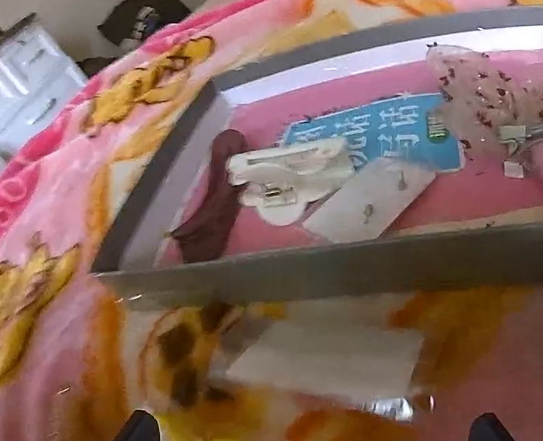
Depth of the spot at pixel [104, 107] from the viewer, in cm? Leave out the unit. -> 58.3
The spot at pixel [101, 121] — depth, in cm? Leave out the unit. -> 55.5
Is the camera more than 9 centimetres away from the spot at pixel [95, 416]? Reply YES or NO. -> YES
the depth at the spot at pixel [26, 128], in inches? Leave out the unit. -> 50.9
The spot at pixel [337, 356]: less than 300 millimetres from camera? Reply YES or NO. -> YES
